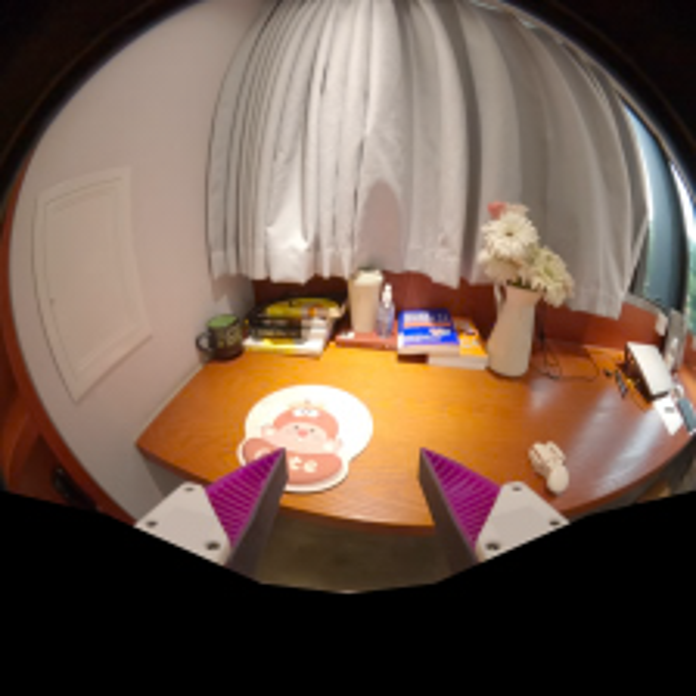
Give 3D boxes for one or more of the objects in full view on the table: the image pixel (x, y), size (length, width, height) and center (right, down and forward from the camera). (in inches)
- pink cartoon mouse pad: [318, 430], [8.8, 8.6, 0.7], [-3.1, 5.3, 17.9] in

